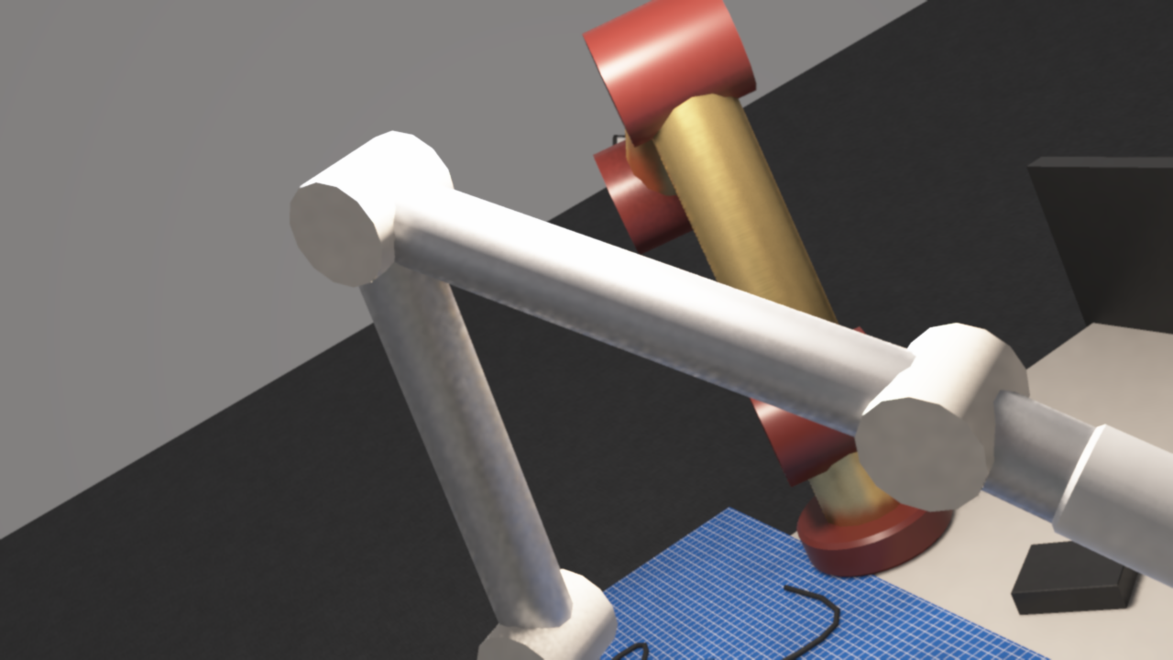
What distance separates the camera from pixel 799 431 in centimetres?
119.4

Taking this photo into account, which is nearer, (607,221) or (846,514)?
(846,514)

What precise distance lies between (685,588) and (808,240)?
9.391 ft

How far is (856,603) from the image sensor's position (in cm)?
119.7

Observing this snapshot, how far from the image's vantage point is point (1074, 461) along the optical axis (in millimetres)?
706

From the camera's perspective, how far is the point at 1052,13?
521.1 centimetres

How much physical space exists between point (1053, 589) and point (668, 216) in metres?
0.46

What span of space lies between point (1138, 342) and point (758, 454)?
64.85 inches

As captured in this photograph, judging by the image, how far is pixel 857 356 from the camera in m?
0.75

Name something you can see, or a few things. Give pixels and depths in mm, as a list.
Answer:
- box (1070, 580): 1061 mm

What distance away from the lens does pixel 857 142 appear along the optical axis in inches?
189.40

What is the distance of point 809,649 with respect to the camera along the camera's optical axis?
3.817 ft

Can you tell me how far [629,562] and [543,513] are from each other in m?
0.43

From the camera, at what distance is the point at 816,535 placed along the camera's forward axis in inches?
49.26

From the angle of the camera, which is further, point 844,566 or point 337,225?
point 844,566

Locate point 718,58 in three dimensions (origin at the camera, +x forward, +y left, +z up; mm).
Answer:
(1138, -102, 210)

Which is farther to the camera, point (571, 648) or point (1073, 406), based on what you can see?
point (1073, 406)

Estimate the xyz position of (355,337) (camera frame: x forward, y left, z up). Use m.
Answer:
(5.435, 0.856, -0.029)
